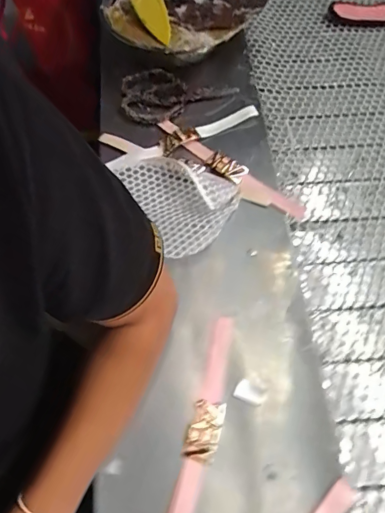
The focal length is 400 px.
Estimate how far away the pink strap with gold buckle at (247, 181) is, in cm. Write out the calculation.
Opposite edges: (158, 125), (304, 217)
True size: about 24.3 cm
Apparent size = sqrt((304 - 158)^2 + (217 - 125)^2) = 173 px
Distance from the camera = focal length * true size / apparent size = 400 * 24.3 / 173 = 56.2 cm
